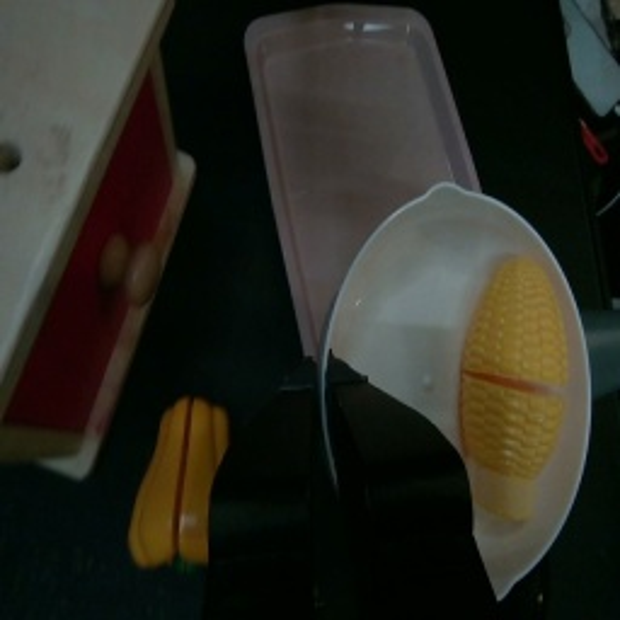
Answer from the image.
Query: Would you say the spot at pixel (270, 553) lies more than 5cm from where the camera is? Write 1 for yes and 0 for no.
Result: 1
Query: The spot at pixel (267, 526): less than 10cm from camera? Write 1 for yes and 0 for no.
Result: 1
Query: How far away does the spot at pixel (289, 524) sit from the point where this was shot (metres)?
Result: Roughly 0.070m.
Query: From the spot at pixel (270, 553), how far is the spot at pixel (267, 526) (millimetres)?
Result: That's roughly 4mm.
